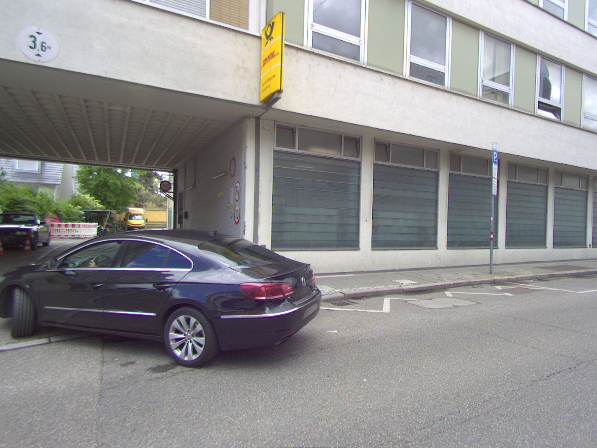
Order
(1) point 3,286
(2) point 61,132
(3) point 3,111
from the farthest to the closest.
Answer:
(2) point 61,132, (3) point 3,111, (1) point 3,286

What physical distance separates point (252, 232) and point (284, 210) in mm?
1146

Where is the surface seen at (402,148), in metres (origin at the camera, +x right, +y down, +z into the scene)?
(3.73, -2.62, 13.07)

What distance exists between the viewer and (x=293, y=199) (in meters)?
10.4

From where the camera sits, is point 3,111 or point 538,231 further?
point 538,231

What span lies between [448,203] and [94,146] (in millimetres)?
14170

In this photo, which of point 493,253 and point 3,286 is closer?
point 3,286

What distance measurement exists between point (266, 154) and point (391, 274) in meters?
4.65

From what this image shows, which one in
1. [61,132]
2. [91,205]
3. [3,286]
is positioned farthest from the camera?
[91,205]

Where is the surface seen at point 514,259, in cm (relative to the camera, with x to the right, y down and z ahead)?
(891, 139, 1470)

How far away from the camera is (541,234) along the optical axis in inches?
623

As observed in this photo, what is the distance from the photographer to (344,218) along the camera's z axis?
11.2 m

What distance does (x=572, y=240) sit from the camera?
16.9 meters

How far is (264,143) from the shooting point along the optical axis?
9.87 meters

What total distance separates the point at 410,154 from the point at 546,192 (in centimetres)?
694

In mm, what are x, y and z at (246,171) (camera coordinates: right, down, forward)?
(-1337, -1318, 9685)

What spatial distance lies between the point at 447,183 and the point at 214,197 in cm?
828

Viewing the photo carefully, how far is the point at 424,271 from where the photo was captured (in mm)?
10866

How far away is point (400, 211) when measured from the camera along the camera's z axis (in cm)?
1233

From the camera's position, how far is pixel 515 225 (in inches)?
596

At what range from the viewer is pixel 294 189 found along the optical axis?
10.4m

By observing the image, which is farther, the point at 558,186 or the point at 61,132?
the point at 558,186

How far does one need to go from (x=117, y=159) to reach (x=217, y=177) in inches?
364
